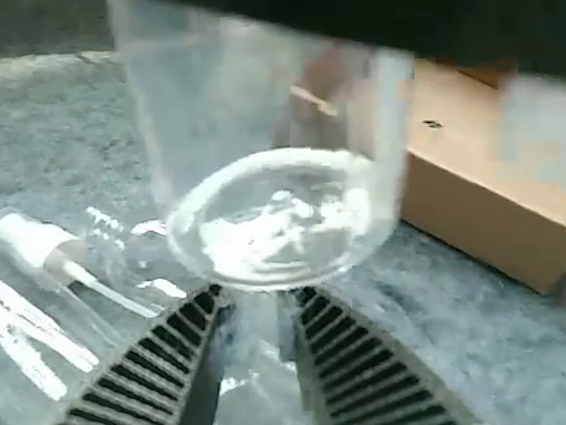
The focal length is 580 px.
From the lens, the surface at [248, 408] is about 0.217 metres away.
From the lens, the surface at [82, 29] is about 0.382 metres away.
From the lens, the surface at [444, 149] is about 0.338 metres away.
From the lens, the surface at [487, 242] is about 0.264 metres away.
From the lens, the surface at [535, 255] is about 0.255 metres away.
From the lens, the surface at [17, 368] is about 0.215 metres away.
